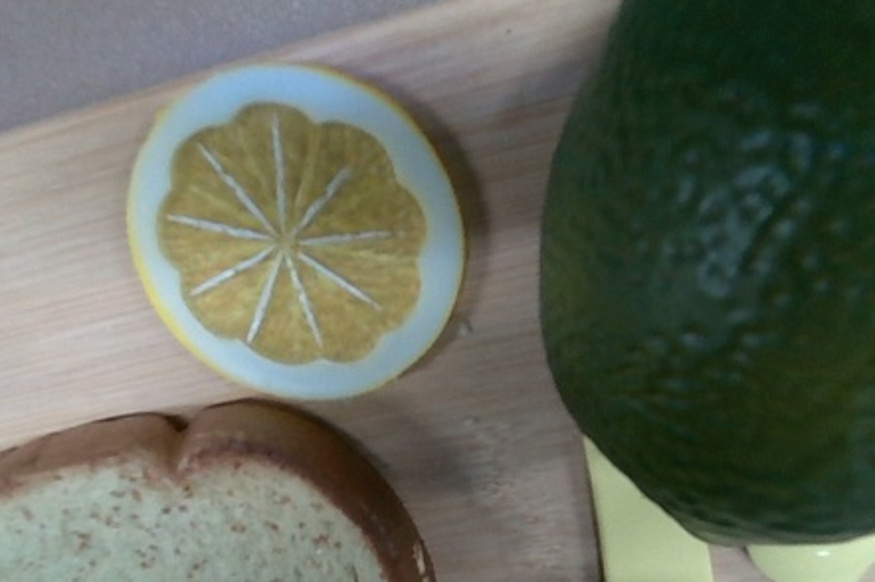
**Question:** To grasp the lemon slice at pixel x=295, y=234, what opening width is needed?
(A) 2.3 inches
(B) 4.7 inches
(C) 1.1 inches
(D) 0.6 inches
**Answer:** (A) 2.3 inches

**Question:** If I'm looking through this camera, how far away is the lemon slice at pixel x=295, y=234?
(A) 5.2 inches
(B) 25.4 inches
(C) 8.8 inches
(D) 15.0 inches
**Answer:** (A) 5.2 inches

